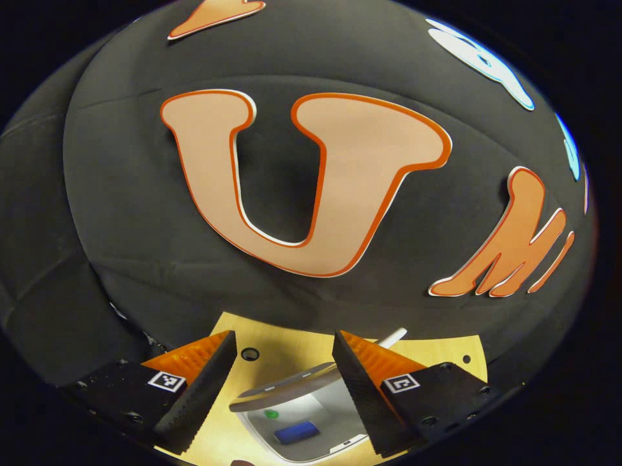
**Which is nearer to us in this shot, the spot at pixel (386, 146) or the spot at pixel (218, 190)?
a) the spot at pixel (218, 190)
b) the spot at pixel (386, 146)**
b

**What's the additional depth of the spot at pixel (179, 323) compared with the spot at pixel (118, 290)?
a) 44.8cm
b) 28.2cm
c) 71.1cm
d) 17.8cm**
d

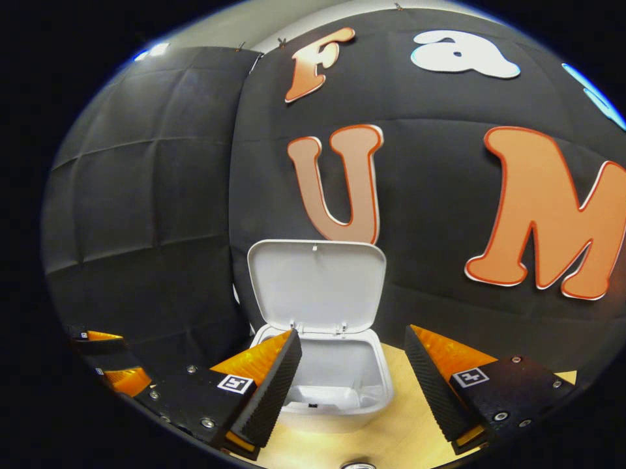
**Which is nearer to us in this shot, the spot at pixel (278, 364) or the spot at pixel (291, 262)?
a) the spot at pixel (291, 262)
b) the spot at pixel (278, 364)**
b

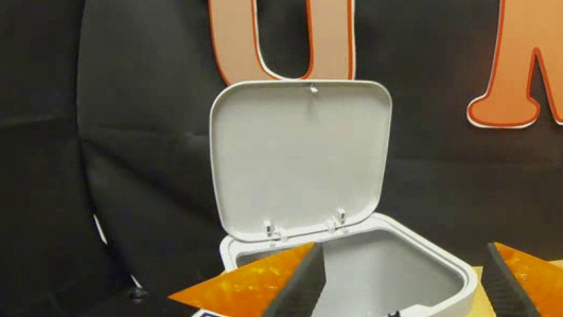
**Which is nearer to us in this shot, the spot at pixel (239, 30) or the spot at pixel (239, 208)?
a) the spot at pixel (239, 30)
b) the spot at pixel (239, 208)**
b

